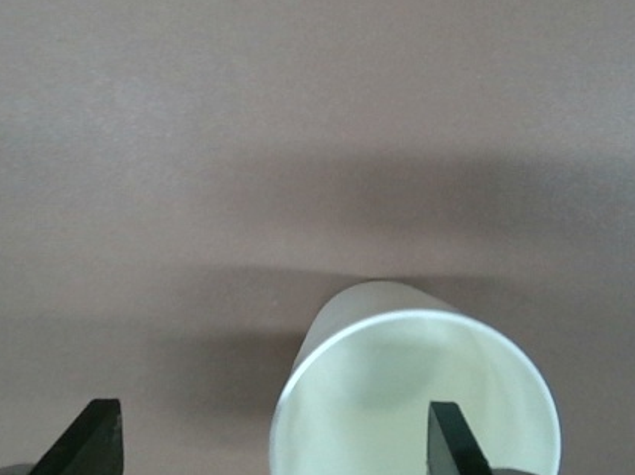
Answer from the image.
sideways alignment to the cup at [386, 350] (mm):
right by 40
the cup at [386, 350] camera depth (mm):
234
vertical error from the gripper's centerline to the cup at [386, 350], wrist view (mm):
up by 3
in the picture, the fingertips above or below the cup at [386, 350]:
below
